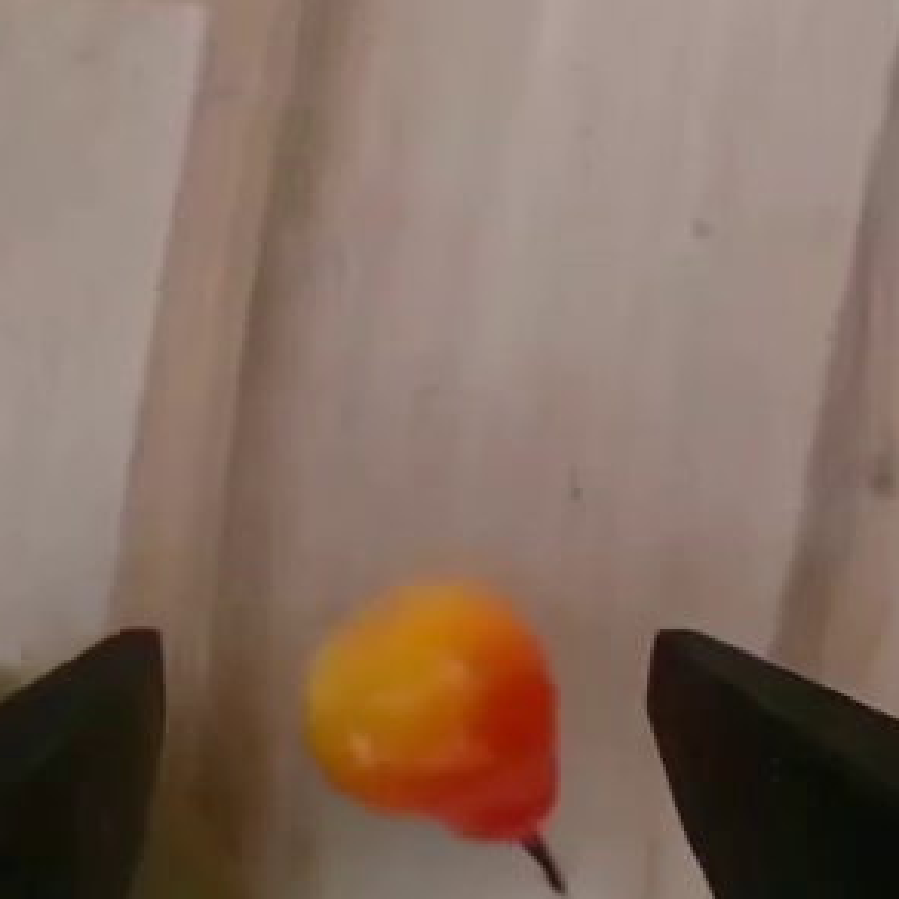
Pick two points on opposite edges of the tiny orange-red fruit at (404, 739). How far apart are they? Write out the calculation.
Real span ≈ 3.0 cm
Endpoints: (305, 743), (556, 734)
Span in the image = sqrt((556 - 305)^2 + (743 - 734)^2) = 251 px
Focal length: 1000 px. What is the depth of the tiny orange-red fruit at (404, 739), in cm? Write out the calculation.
Depth = focal length * real span / span in the image = 1000 * 3.0 / 251 = 12.0 cm
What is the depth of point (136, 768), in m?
0.10
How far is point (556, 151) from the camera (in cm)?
13.3
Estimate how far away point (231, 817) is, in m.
0.14
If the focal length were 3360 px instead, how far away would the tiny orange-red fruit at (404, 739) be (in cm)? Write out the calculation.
Depth = focal length * real span / span in the image = 3360 * 3.0 / 251 = 40.2 cm
